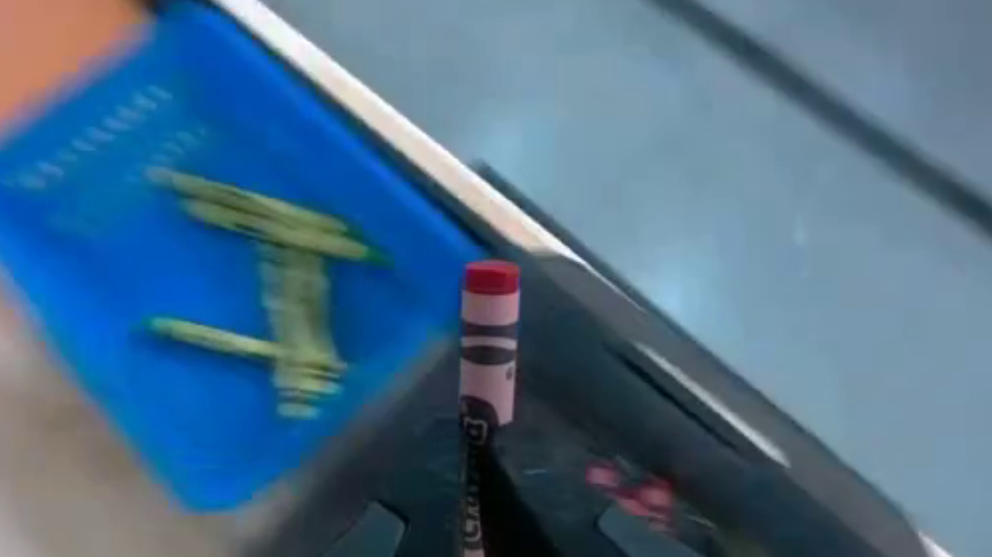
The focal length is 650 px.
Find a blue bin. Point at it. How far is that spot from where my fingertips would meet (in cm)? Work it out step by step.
Where the fingertips would meet: at (485, 454), depth ~ 10.9 cm
Blue bin: at (195, 104), depth ~ 25.9 cm
Ahead = object depth - fingertip depth = 25.9 - 10.9 = 15.0 cm
Right of the fingertips ~ -10.2 cm
Down from the fingertips ~ -11.5 cm
Straight-line distance = sqrt(ahead**2 + right**2 + down**2) = sqrt(15.0**2 + (-10.2)**2 + (-11.5)**2) = 21.5 cm
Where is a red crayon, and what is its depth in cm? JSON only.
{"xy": [491, 292], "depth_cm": 10.4}
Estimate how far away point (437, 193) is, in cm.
26.1
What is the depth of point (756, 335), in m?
1.128
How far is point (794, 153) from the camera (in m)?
1.255
